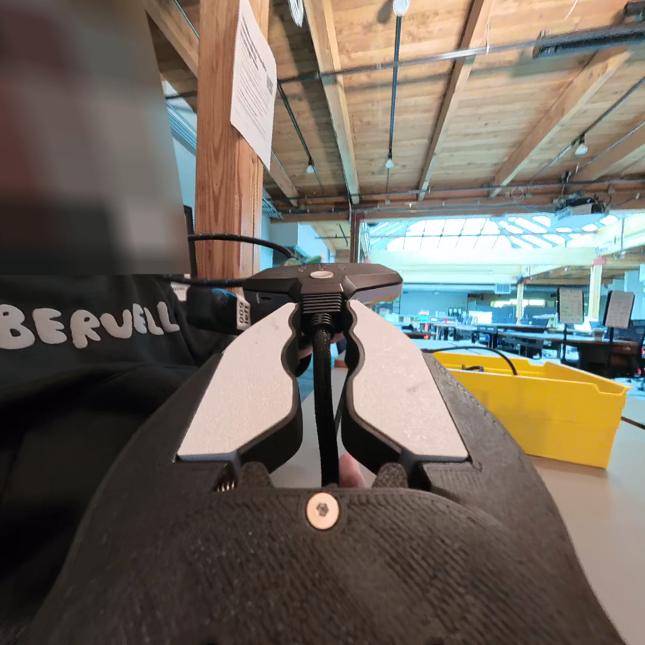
From this vantage point, how far off is pixel (548, 429)? Measure in cm. Write numbers in words.
Answer:
thirty-four centimetres
camera to pixel (355, 397) distance pls
Measure in cm. Write numbers in words.
Answer:
eight centimetres
What distance is there between pixel (548, 429) and pixel (276, 462)? Measure in cm. Write numbers in words.
Answer:
forty-one centimetres
